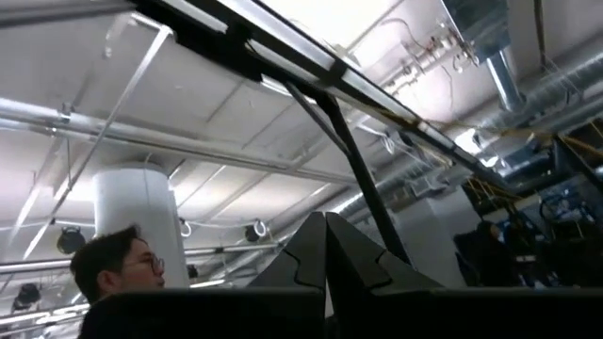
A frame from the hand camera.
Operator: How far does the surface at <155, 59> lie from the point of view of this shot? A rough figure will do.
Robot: 203 cm
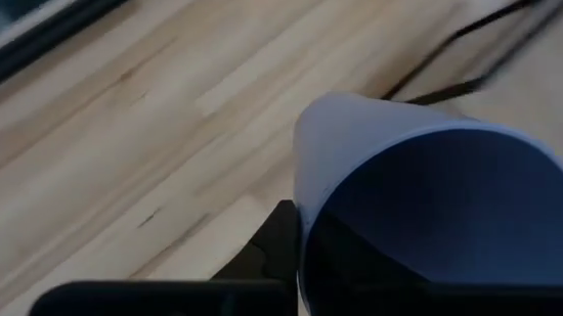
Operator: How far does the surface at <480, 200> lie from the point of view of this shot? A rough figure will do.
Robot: 13 cm
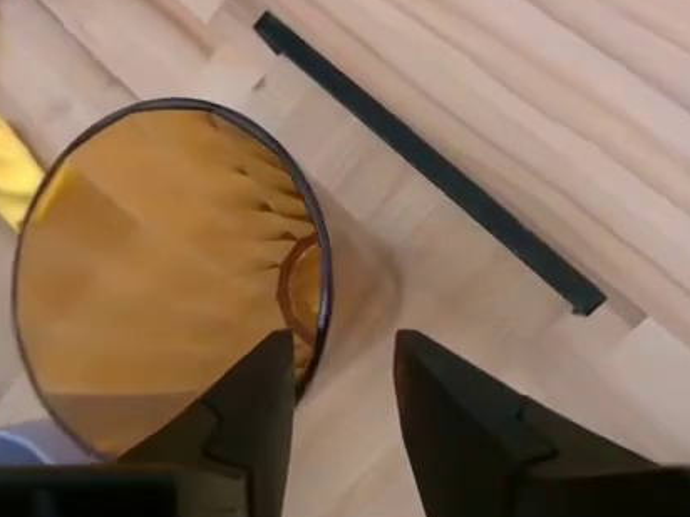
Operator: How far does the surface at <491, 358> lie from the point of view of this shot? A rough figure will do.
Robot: 26 cm
